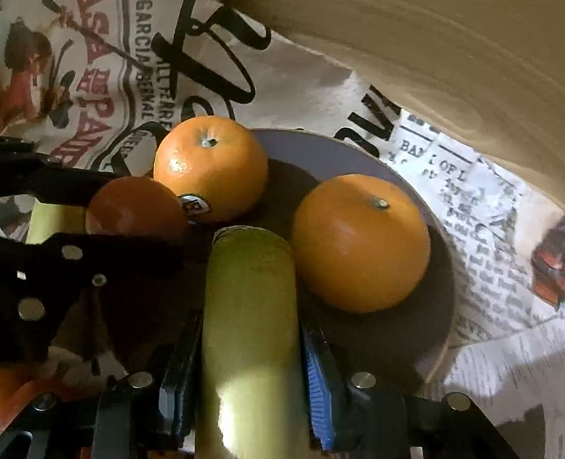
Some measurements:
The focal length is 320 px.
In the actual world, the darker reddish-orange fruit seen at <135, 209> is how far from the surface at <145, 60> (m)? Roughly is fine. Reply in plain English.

My estimate is 0.14 m.

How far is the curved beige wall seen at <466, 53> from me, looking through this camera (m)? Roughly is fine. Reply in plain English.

That's 0.18 m.

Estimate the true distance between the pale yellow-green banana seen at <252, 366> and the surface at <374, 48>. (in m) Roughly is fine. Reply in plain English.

Around 0.24 m.

